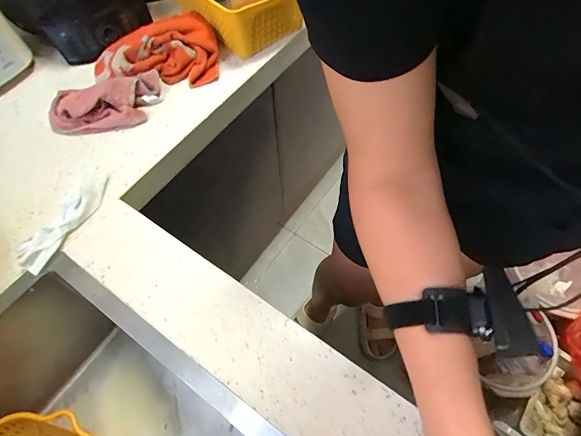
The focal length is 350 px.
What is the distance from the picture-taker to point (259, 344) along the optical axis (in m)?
0.40

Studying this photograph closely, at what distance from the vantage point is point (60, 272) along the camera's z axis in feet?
1.47

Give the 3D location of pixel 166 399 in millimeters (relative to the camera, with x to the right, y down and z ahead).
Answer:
(-195, 285, 556)

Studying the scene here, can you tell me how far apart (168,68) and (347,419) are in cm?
58.2

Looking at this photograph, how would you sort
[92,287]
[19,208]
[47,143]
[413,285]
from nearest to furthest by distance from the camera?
[413,285] → [92,287] → [19,208] → [47,143]

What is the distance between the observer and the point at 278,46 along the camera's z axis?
654 millimetres

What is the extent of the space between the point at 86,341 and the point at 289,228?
2.794 feet

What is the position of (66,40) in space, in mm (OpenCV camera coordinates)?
(-385, -305, 607)

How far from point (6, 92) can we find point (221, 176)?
390mm

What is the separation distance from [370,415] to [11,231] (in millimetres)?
503

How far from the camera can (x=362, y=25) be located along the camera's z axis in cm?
29.5

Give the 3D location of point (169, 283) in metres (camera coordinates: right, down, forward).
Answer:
(-0.151, 0.082, 0.439)

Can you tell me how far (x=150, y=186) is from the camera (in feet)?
1.78

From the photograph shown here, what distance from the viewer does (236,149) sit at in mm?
770

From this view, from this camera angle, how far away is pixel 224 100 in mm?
599

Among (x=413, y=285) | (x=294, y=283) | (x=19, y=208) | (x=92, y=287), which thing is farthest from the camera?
(x=294, y=283)

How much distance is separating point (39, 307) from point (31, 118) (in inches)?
12.21

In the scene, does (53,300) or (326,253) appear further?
(326,253)

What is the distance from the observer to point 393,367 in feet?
3.45

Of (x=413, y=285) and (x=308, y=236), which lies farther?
(x=308, y=236)

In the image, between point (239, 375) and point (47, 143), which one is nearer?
point (239, 375)

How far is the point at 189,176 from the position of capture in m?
0.69

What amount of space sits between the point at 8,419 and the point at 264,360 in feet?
1.22
